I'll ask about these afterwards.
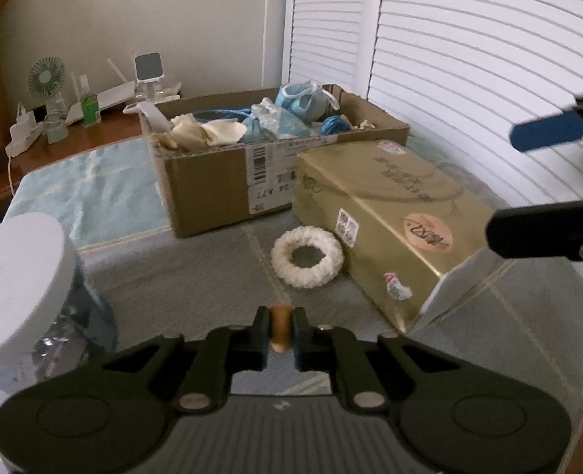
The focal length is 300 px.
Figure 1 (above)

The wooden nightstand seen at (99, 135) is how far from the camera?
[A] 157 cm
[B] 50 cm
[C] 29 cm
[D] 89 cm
[B]
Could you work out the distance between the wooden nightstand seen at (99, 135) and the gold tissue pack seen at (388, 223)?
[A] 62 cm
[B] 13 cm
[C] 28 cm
[A]
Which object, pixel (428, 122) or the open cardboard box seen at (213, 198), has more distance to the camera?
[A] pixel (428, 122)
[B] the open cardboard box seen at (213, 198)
[A]
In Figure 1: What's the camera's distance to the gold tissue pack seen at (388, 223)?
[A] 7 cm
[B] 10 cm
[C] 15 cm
[C]
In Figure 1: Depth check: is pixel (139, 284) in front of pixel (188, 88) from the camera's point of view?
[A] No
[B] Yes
[B]
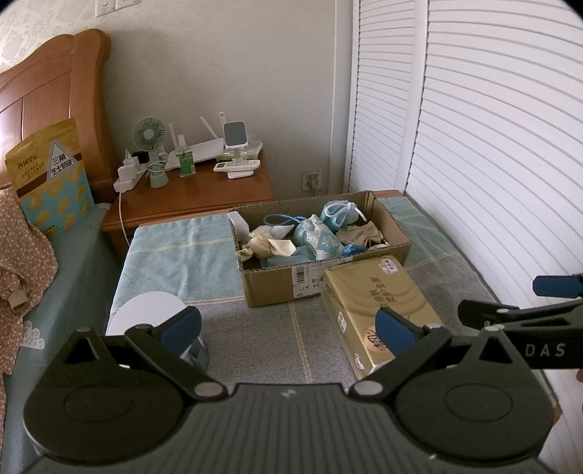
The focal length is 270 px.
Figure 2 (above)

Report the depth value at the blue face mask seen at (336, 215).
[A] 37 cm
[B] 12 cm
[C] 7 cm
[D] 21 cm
[A]
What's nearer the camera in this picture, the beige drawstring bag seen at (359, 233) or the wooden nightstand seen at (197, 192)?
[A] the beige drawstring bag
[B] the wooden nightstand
[A]
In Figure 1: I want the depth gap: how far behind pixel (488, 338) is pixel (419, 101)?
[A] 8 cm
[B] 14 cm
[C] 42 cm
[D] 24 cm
[D]
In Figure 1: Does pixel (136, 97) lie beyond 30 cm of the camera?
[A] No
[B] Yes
[B]
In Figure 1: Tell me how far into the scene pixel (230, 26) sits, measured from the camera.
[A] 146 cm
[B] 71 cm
[B]
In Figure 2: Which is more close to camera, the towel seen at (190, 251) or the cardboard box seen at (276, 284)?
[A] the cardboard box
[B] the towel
[A]
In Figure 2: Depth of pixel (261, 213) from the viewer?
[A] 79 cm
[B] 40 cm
[B]
